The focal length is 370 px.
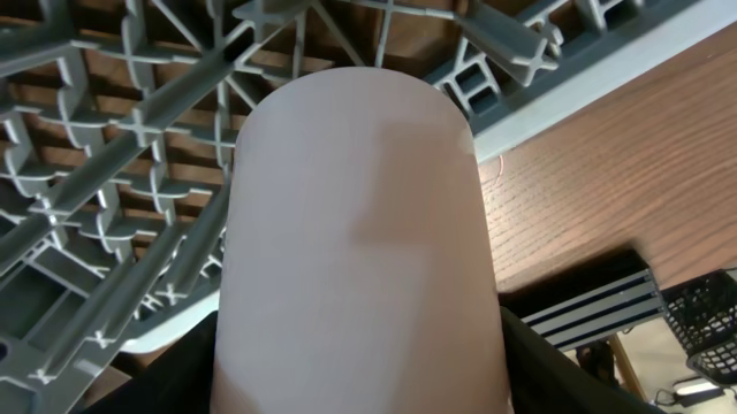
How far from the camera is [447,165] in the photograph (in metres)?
0.09

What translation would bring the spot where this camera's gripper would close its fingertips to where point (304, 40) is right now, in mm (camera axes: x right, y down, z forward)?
(-28, -112, 81)

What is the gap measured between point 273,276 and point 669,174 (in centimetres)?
26.1

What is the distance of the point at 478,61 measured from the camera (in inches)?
6.87

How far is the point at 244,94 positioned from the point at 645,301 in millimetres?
304

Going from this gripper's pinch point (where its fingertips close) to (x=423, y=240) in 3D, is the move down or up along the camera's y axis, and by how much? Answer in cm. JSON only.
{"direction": "up", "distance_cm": 2.8}

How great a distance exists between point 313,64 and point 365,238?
13.0 centimetres

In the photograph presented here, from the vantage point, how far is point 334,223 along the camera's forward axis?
0.07 m

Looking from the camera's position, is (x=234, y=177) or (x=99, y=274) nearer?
(x=234, y=177)

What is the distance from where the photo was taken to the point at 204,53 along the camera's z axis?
171 mm

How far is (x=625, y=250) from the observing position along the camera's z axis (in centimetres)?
26.5

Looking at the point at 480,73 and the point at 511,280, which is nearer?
the point at 480,73

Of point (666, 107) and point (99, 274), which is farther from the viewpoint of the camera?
point (99, 274)

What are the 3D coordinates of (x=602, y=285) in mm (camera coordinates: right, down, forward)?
(169, 57, 263)

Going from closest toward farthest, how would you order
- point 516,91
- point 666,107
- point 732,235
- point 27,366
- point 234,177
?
point 234,177, point 516,91, point 666,107, point 27,366, point 732,235

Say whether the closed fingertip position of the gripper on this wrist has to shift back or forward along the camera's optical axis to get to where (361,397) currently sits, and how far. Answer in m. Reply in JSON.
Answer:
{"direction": "back", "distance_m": 0.031}

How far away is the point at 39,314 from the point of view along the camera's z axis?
0.810ft

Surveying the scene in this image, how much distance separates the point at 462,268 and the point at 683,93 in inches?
8.20

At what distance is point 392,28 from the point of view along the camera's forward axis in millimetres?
176

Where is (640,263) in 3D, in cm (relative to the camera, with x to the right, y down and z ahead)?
(19.2, 4.1, 25.8)

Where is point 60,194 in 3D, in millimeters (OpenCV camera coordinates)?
(-109, -4, 133)

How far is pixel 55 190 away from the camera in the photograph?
13.3cm

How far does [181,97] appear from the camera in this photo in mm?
136

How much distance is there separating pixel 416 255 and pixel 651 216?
25.0 cm

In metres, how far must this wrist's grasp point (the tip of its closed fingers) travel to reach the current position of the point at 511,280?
0.22

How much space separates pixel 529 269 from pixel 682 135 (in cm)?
12.4

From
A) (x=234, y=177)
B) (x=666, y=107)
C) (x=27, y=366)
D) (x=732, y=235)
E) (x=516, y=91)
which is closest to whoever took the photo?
(x=234, y=177)
